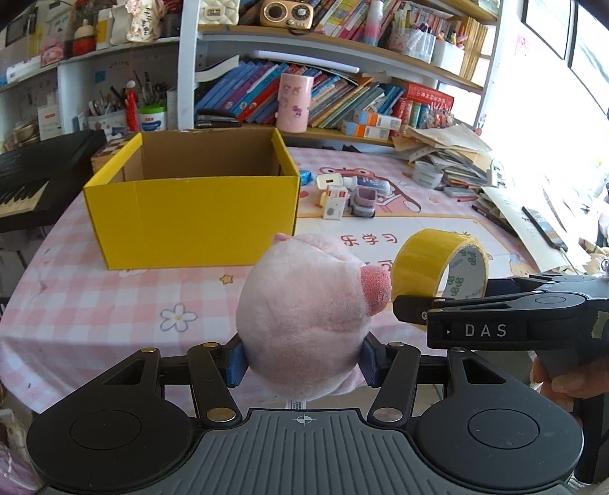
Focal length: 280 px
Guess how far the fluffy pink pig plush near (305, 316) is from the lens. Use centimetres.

Approximately 10.6 centimetres.

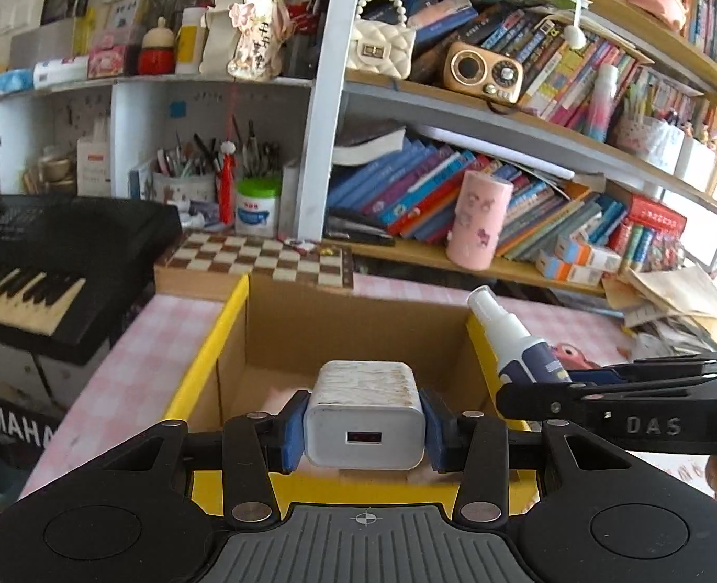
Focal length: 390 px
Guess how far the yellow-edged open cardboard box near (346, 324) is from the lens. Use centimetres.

Approximately 38.7 centimetres.

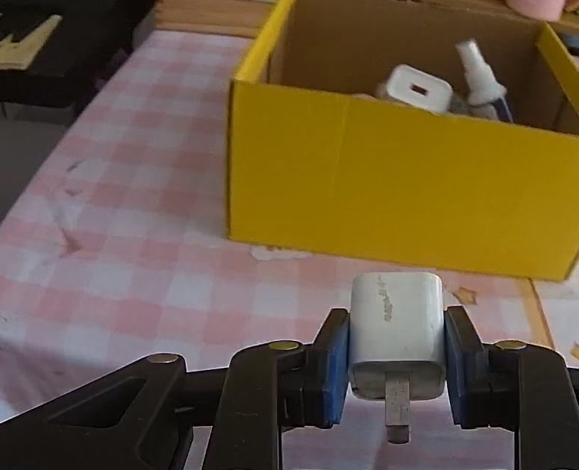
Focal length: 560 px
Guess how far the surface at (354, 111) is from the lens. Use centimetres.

Approximately 28.9 centimetres.

